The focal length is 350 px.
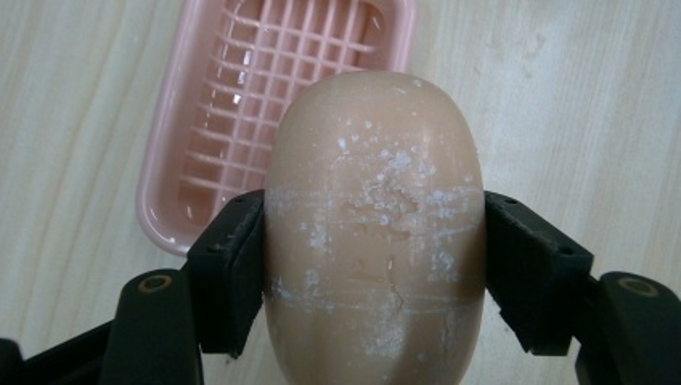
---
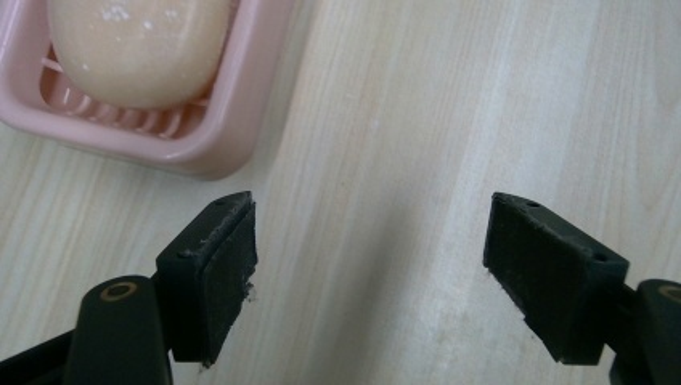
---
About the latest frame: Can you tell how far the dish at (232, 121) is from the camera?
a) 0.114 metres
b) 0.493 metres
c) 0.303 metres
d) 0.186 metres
a
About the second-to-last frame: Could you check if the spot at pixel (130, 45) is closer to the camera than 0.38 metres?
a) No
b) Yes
b
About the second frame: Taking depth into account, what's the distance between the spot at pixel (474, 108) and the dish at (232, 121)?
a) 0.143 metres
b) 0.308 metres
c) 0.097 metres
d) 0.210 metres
c
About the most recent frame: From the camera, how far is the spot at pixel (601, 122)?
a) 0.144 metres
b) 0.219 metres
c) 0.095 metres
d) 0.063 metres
a
